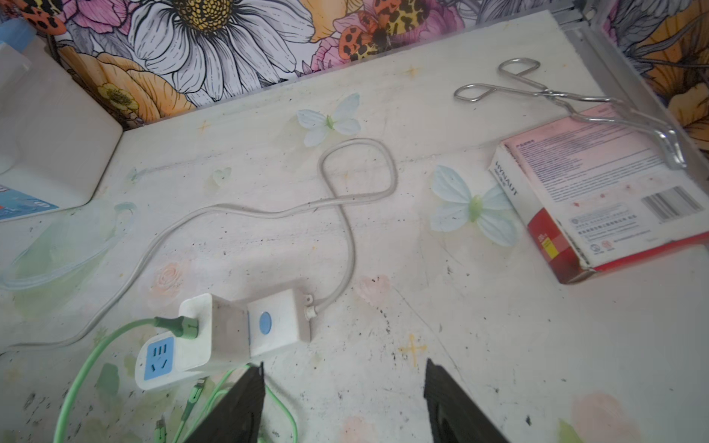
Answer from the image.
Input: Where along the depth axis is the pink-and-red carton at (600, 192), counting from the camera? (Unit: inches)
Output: 8.9 inches
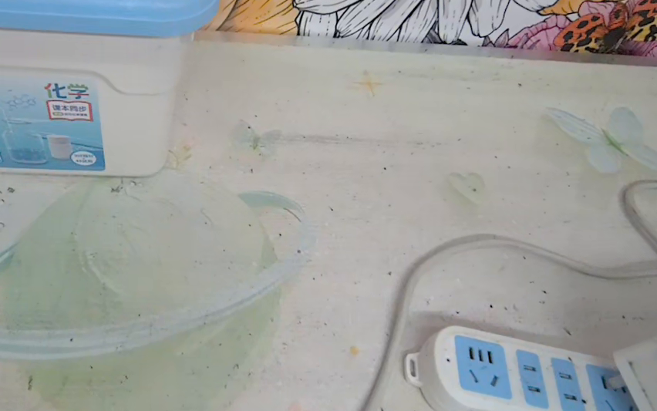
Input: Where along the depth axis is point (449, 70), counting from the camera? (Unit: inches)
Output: 23.2 inches
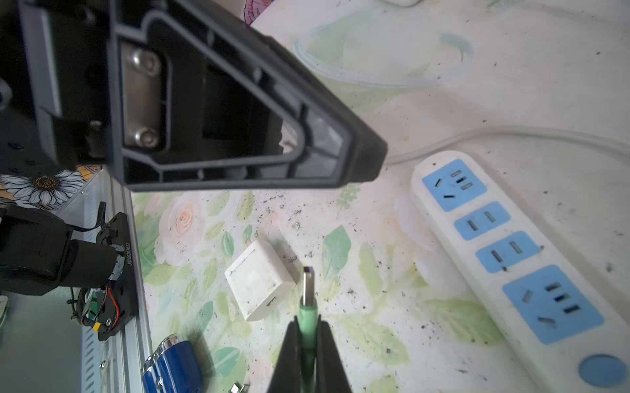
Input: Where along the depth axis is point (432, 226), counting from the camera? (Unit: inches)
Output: 7.5 inches
